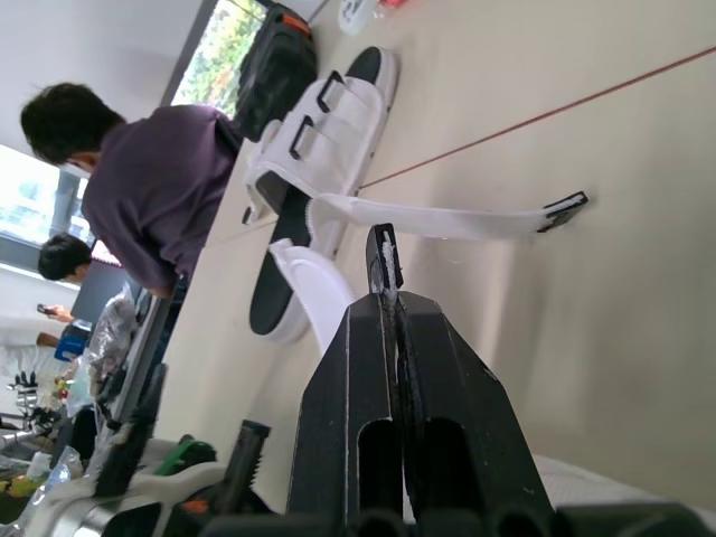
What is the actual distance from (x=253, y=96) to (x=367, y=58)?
0.206m

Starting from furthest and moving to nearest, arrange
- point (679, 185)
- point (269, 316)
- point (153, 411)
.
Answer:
point (269, 316)
point (153, 411)
point (679, 185)

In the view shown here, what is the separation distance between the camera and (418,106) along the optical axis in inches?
11.69

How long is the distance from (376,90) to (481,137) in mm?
128

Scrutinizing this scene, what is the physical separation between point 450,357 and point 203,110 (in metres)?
1.185

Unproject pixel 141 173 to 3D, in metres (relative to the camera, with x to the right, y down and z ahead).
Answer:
(-0.508, -0.223, 1.011)

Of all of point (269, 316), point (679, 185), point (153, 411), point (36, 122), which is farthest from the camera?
point (36, 122)

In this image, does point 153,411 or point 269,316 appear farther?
point 269,316

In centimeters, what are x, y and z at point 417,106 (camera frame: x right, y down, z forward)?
(4.0, -11.1, 29.7)

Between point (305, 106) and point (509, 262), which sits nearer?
point (509, 262)

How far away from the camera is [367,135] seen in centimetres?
32.2

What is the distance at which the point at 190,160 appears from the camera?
1037 millimetres

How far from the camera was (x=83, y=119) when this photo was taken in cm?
105.7

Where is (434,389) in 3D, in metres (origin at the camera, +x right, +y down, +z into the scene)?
(0.011, 0.018, 0.066)

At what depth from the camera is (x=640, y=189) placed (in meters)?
0.148

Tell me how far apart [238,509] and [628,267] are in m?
0.193

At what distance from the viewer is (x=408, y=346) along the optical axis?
75 millimetres

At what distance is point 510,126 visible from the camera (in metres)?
0.213

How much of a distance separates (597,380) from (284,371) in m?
0.226

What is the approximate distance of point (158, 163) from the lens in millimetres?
1020

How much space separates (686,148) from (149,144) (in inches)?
43.60

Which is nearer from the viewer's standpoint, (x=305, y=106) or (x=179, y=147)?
(x=305, y=106)

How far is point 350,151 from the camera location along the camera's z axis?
12.54 inches
